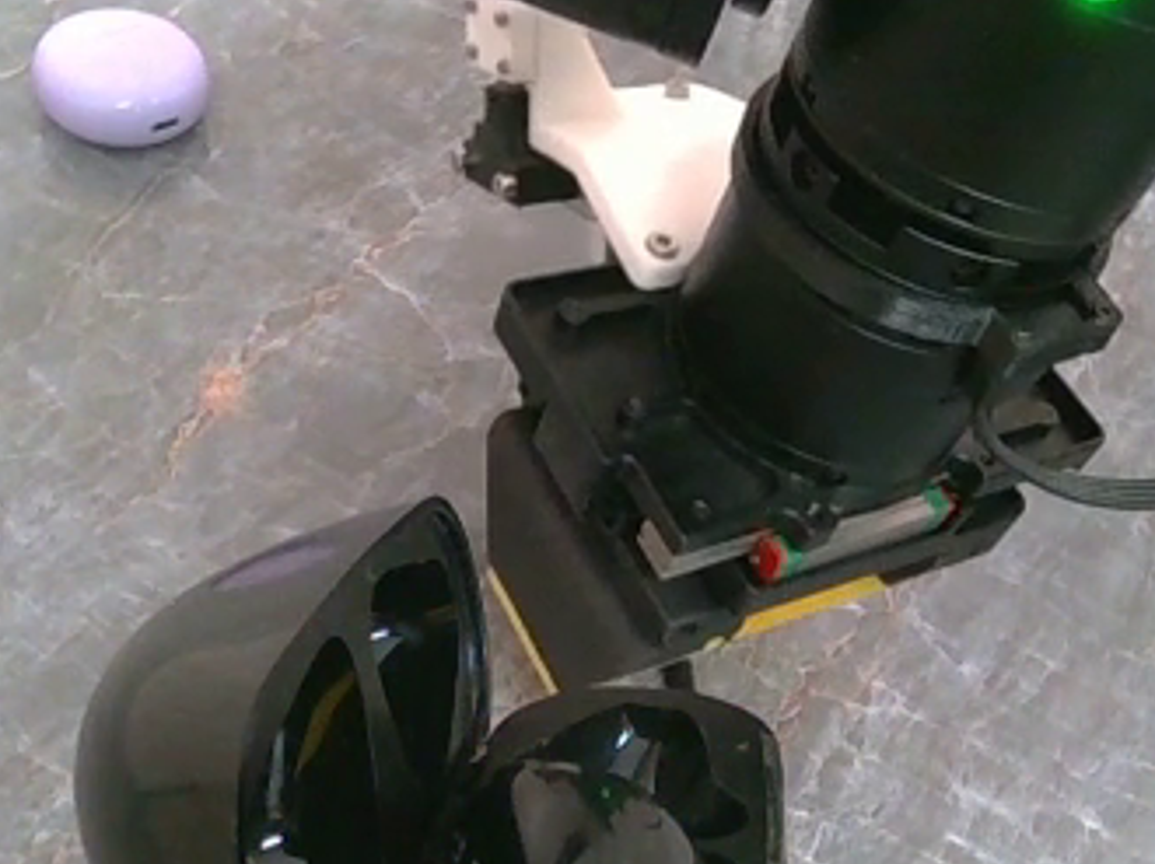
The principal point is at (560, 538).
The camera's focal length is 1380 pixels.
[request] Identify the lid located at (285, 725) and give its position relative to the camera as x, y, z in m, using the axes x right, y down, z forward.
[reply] (-0.014, 0.010, 0.070)
